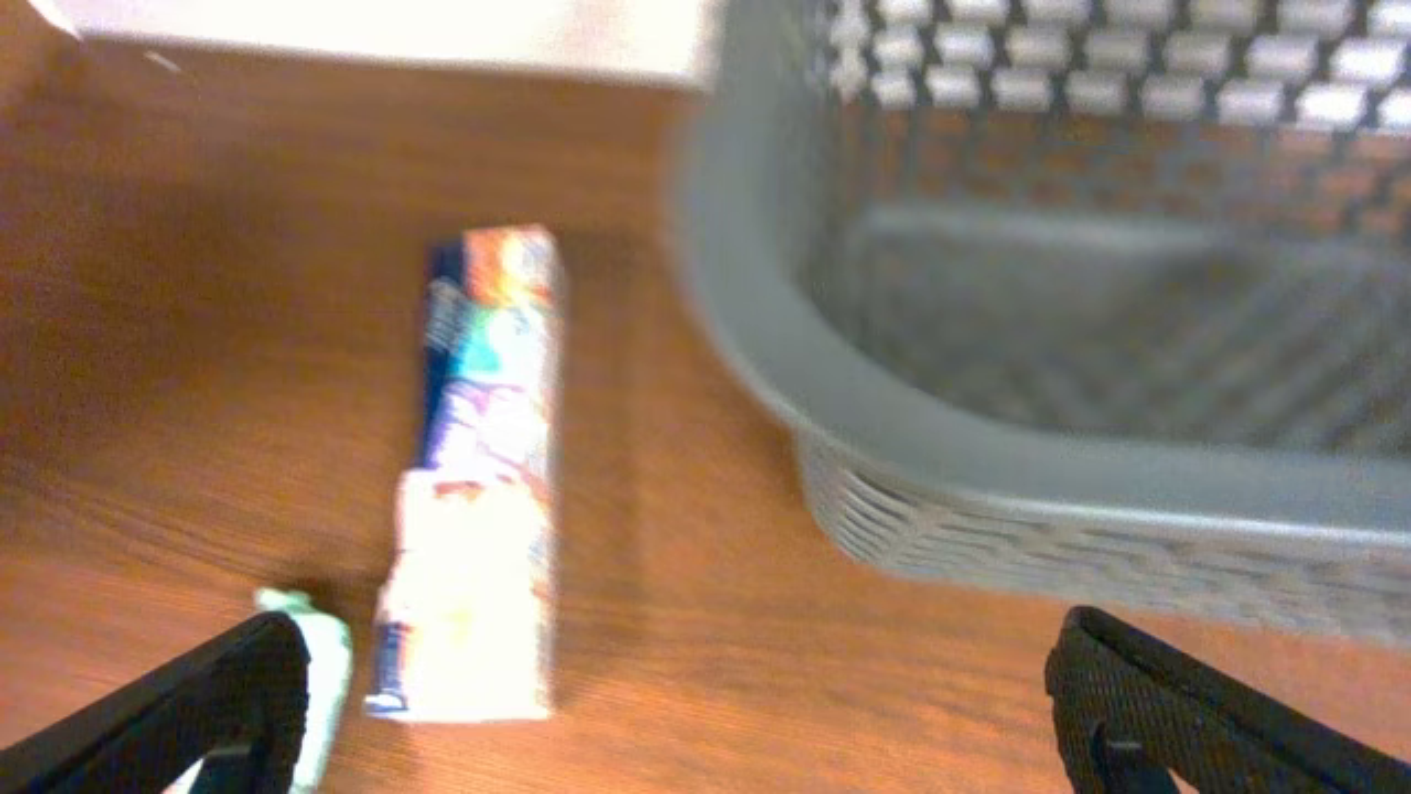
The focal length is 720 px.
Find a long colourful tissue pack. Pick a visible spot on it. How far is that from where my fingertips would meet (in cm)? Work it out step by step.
Where the fingertips would meet: at (700, 652), depth ≈ 9.5 cm
Long colourful tissue pack: at (468, 592), depth ≈ 33.5 cm
Forward = object depth − fingertip depth = 33.5 − 9.5 = 24.0 cm
Right of the fingertips ≈ -11.1 cm
Down from the fingertips ≈ 5.7 cm
Total distance = √(forward² + right² + down²) = √(24.0² + (-11.1)² + 5.7²) = 27.0 cm
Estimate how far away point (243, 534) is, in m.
0.417
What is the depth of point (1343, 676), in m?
0.349
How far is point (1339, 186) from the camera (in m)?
0.400
